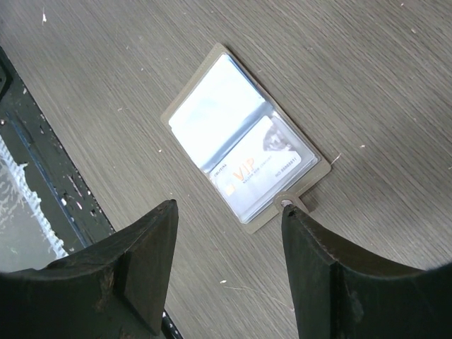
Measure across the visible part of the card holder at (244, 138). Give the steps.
Real span ≈ 10.2 cm
Edge pixels: (205, 175), (283, 109)
Span in pixels = sqrt((283 - 205)^2 + (175 - 109)^2) = 102 px
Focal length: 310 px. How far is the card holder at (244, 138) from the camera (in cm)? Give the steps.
Depth = focal length * real span / span in pixels = 310 * 10.2 / 102 = 31.0 cm
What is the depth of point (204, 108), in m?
0.30
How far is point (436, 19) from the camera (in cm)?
21.5
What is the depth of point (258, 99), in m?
0.27
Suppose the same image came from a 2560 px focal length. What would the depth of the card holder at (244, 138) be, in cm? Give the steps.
Depth = focal length * real span / span in pixels = 2560 * 10.2 / 102 = 256.0 cm
